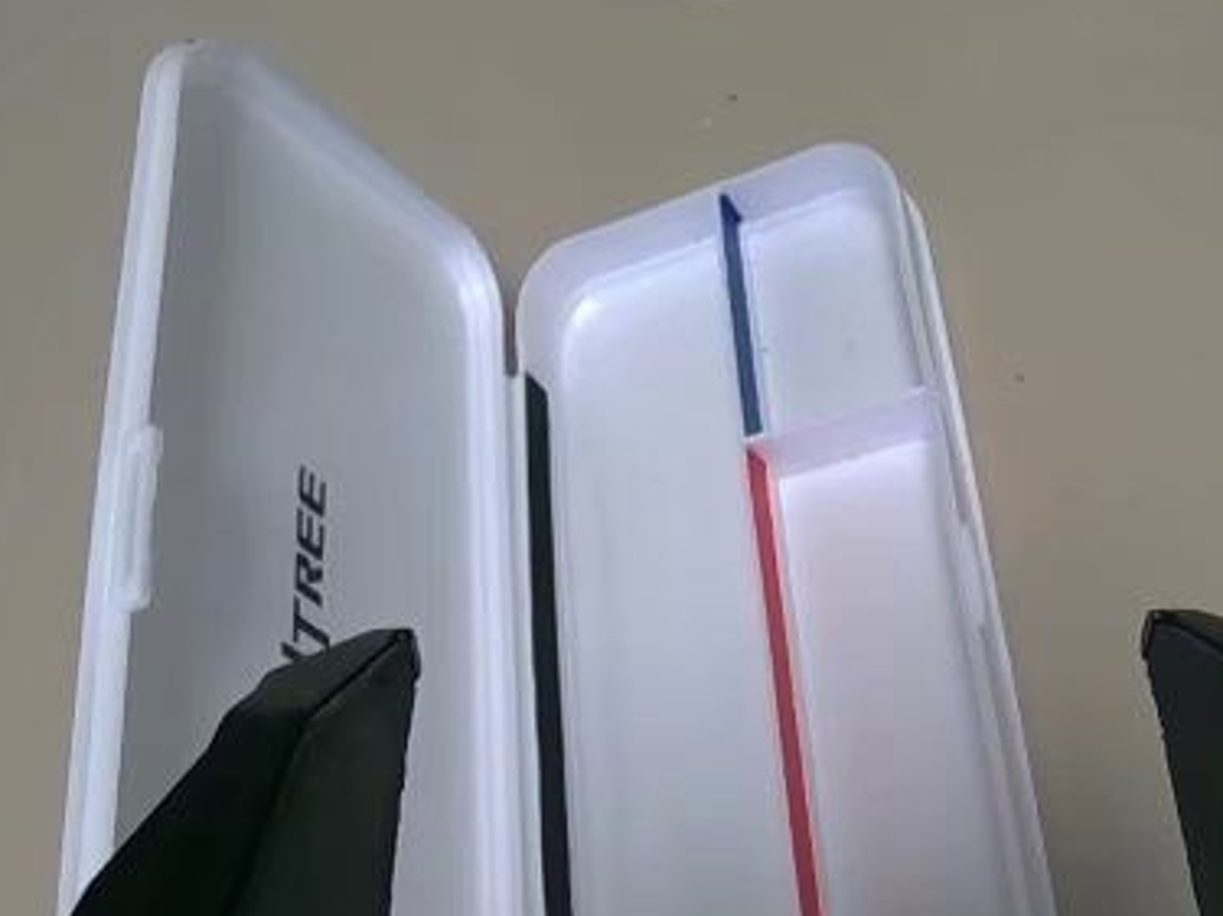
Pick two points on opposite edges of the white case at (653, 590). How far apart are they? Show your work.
Physical size: about 14.9 cm
Edge pixels: (79, 693), (984, 531)
Size in the image = sqrt((984 - 79)^2 + (693 - 531)^2) = 919 px
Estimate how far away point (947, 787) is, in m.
0.22
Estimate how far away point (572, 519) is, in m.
0.26
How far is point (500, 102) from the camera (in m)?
0.32
